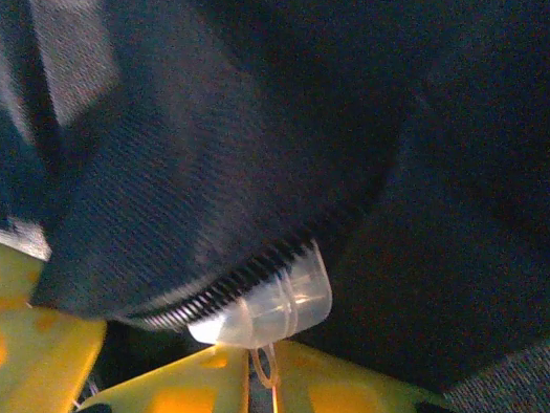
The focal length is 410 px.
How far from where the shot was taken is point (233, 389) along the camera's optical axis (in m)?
0.07

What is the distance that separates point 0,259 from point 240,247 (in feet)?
0.23

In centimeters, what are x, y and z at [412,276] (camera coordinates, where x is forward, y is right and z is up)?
(8.1, 2.7, -1.4)

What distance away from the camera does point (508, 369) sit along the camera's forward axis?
75 millimetres

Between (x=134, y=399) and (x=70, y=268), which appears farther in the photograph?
(x=70, y=268)

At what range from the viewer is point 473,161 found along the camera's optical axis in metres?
0.07

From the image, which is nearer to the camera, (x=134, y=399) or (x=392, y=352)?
(x=134, y=399)

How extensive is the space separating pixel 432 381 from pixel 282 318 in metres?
0.03

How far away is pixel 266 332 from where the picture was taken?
8.2 centimetres

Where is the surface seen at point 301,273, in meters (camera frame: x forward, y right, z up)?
(0.077, 0.005, -0.012)

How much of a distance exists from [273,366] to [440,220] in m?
0.04

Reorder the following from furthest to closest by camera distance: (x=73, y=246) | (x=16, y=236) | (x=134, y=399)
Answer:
(x=16, y=236) → (x=73, y=246) → (x=134, y=399)

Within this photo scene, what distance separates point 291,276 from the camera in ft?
0.25

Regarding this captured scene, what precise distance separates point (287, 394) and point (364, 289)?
0.093 feet

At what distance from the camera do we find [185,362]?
7.7 centimetres

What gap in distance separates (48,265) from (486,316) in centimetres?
9.2

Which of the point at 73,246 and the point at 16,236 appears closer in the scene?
the point at 73,246

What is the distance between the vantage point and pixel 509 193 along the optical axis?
71 millimetres

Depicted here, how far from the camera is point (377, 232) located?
3.17 inches

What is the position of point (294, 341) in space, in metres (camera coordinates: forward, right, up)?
(0.087, 0.004, -0.029)

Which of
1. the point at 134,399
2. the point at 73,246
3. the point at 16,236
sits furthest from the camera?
the point at 16,236

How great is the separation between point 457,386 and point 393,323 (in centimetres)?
1.6

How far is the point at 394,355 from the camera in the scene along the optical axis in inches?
3.42
